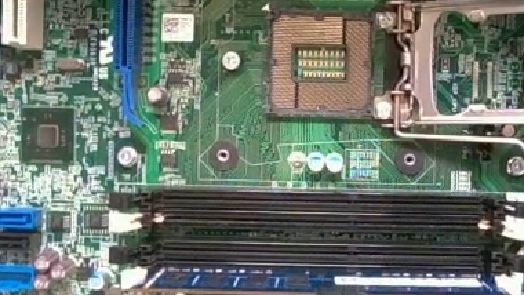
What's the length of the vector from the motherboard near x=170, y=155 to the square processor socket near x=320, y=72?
About 0.07 metres
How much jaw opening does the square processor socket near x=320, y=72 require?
About 0.04 metres
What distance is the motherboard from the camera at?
About 0.22 metres
